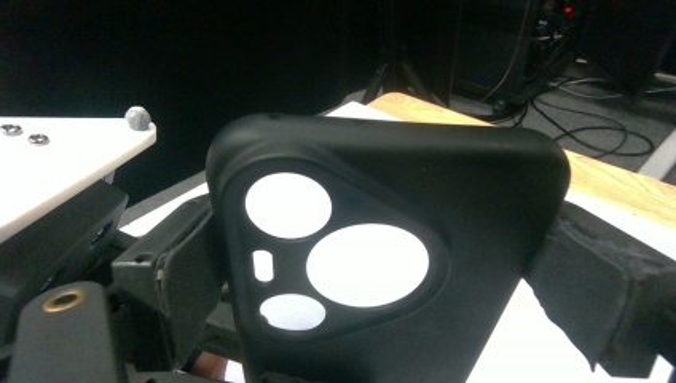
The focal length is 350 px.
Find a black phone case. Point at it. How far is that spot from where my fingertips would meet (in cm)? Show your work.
Where the fingertips would meet: pixel (364, 211), depth ≈ 11.2 cm
Black phone case: pixel (383, 256), depth ≈ 7.9 cm
Forward = object depth − fingertip depth = 7.9 − 11.2 = -3.3 cm
Right of the fingertips ≈ 0.2 cm
Down from the fingertips ≈ 0.8 cm
Straight-line distance = √(forward² + right² + down²) = √((-3.3)² + 0.2² + 0.8²) = 3.4 cm
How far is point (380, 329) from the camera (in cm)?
9.0
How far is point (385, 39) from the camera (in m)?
1.427
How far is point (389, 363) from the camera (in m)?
0.097
